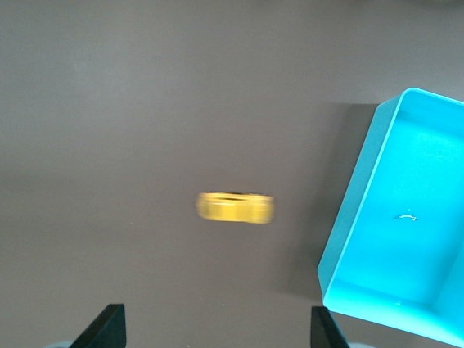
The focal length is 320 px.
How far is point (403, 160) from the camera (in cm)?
50.8
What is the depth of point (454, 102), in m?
0.389
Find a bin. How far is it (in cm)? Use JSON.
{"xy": [347, 223], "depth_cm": 46.1}
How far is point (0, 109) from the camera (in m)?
0.510
